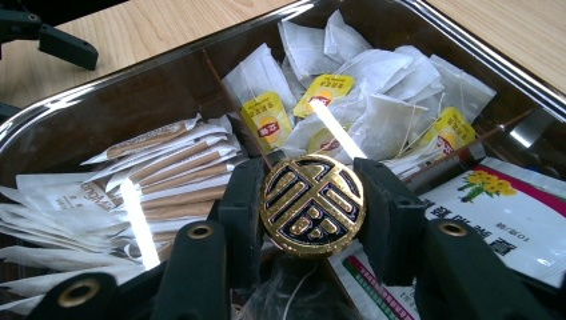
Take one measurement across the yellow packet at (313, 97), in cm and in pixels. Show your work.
Actual size: about 3.4 cm
Endpoints: (294, 109), (347, 76)
Size in the image = sqrt((347 - 294)^2 + (109 - 76)^2) = 62 px
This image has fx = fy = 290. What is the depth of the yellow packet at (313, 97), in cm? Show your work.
Depth = focal length * actual size / size in the image = 290 * 3.4 / 62 = 15.9 cm
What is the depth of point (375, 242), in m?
0.080
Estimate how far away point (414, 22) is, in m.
0.174
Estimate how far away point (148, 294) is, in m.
0.063
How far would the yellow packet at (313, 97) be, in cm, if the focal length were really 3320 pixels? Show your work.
Depth = focal length * actual size / size in the image = 3320 * 3.4 / 62 = 182.1 cm
